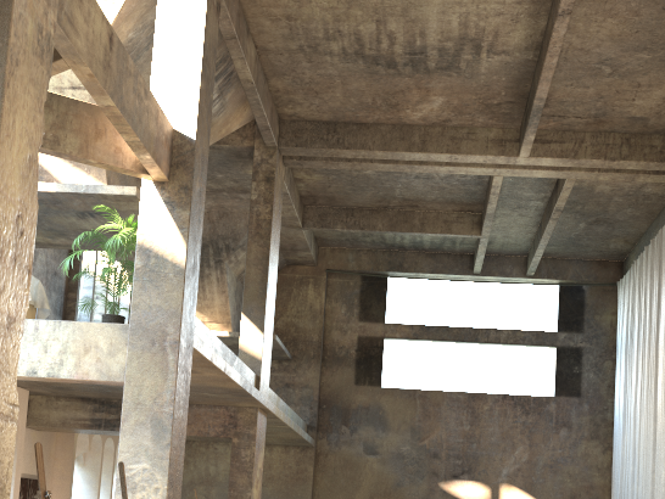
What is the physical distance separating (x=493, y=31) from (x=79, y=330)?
26.0ft

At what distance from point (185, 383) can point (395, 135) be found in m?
9.17

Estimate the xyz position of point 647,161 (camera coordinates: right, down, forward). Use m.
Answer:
(5.82, -1.60, 20.15)

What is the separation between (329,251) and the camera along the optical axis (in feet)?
97.4

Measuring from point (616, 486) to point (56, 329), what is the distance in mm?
17419

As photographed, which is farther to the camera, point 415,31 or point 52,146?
point 415,31

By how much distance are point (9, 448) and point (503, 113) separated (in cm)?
1522

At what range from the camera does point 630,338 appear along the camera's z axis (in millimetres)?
26083

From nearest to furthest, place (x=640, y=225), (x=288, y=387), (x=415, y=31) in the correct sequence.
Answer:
1. (x=415, y=31)
2. (x=640, y=225)
3. (x=288, y=387)

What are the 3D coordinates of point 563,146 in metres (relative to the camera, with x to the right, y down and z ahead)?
(4.29, -1.88, 20.34)

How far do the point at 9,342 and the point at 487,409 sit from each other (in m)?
23.7

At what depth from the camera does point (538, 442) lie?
28.2 m

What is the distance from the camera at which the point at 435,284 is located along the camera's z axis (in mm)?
58825

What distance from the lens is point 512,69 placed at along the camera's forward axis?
59.4 ft

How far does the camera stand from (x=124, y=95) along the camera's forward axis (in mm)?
11091

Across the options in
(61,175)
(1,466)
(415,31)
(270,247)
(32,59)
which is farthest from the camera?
(270,247)

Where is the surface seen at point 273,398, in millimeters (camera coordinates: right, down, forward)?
(-1225, 3073, 21971)

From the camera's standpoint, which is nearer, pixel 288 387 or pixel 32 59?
pixel 32 59

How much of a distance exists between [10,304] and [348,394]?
2343 centimetres

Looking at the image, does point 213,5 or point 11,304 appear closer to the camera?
point 11,304

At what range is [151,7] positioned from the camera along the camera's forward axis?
50.5 ft

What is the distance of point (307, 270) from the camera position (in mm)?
29595

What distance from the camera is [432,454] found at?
28.3 meters
